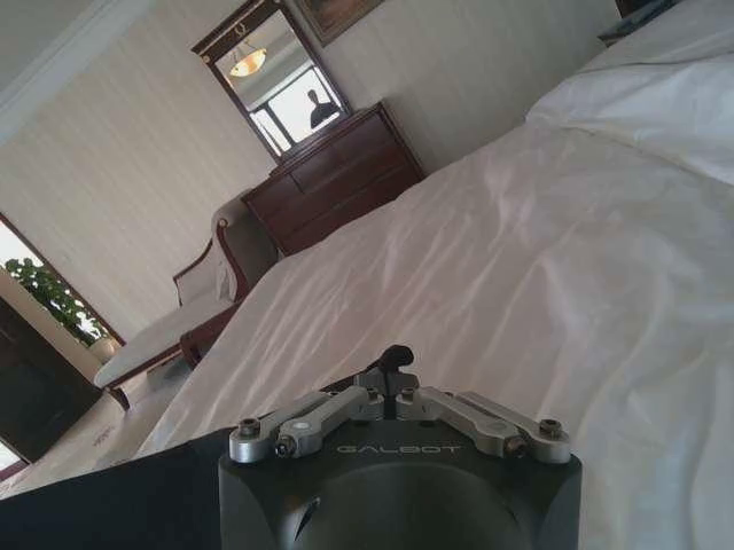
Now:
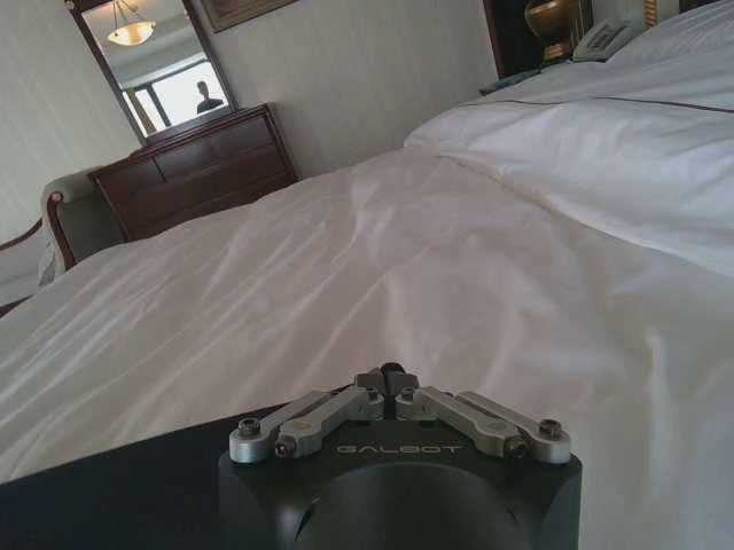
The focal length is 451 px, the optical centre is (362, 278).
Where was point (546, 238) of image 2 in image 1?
[690, 203]
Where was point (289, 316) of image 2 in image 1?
[465, 300]
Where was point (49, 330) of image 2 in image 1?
[266, 333]
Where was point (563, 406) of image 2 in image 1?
[715, 345]
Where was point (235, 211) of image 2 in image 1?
[379, 212]
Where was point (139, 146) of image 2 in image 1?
[275, 164]
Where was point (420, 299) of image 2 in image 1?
[576, 274]
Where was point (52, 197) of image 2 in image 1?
[219, 224]
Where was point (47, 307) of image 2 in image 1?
[255, 315]
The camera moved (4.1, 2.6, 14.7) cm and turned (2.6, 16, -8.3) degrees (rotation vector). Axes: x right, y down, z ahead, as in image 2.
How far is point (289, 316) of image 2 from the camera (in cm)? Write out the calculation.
Same point in image 1: (465, 300)
Lens distortion: small
With the camera's turn undone = (465, 300) rotated by (-2.6, -16, 8.3) degrees = (332, 325)
Disparity in x = 332 - 289 = 43 px
Pixels from centre = 332 - 362 = -30 px
Depth = (focal length * move right - pixels from centre * move ahead) / disparity = (451 * 4.1 - (-30) * 14.7) / 43 = (1849.1 - (-441)) / 43 = 2290.1 / 43 = 53.3 cm
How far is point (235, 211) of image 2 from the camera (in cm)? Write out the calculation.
Same point in image 1: (379, 212)
Lens distortion: small
With the camera's turn undone = (379, 212) rotated by (-2.6, -16, 8.3) degrees = (260, 225)
Disparity in x = 260 - 235 = 25 px
Pixels from centre = 260 - 362 = -102 px
Depth = (focal length * move right - pixels from centre * move ahead) / disparity = (451 * 4.1 - (-102) * 14.7) / 25 = (1849.1 - (-1499.4)) / 25 = 3348.5 / 25 = 133.9 cm
